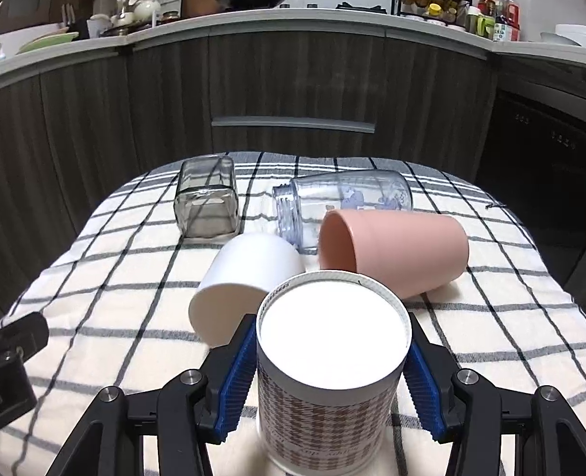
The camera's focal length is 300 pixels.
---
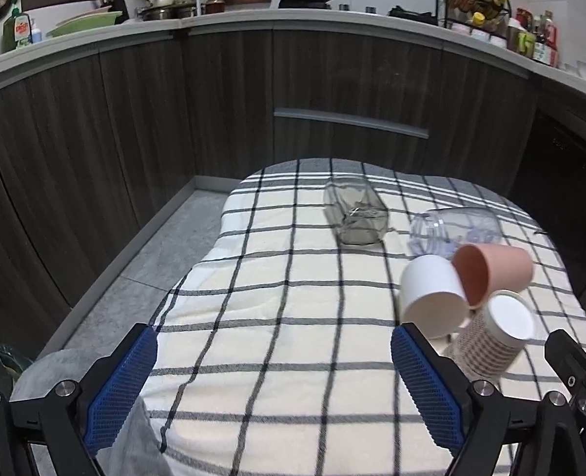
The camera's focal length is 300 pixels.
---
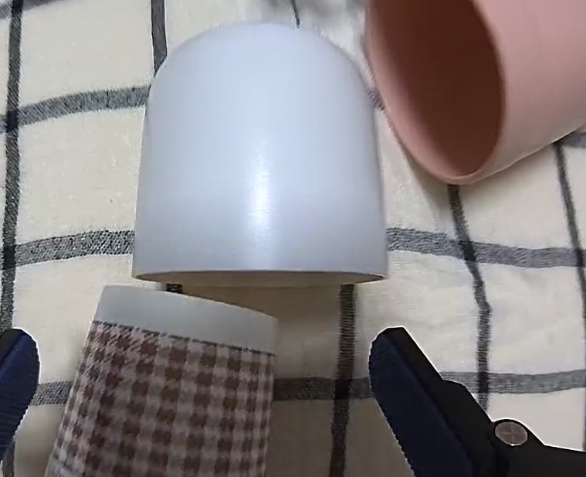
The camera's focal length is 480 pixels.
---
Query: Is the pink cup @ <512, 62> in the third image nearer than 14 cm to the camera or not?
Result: yes
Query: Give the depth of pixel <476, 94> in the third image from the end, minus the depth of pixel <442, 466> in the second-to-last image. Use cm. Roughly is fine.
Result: 60 cm
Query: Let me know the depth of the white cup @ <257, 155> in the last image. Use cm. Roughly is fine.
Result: 10 cm
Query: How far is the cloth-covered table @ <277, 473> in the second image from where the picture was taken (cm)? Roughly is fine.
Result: 17 cm
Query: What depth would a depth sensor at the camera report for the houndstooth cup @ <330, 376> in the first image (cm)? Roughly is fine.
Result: 7 cm
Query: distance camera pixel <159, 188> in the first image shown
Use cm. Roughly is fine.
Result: 38 cm
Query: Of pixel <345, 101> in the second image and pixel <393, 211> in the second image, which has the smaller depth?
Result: pixel <393, 211> in the second image
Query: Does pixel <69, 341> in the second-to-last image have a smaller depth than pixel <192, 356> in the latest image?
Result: no
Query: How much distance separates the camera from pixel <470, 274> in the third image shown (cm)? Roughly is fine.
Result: 17 cm
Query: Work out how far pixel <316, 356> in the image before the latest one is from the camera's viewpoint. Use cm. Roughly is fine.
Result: 26 cm
